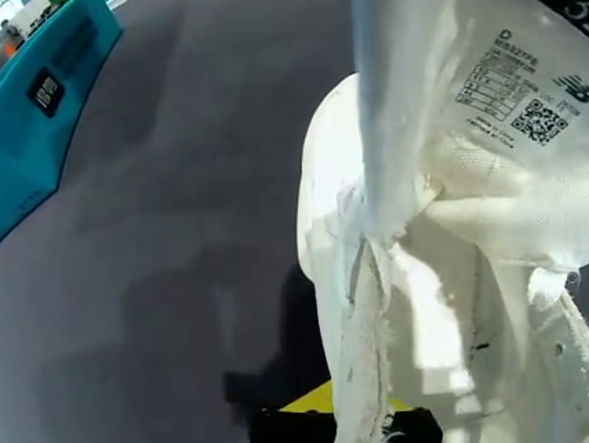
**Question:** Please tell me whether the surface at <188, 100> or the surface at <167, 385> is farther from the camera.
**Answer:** the surface at <188, 100>

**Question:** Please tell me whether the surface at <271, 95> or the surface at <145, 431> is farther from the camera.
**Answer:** the surface at <271, 95>

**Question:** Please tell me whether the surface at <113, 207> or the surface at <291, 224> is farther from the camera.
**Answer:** the surface at <113, 207>

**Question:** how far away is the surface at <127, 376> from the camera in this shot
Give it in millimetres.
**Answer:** about 160mm

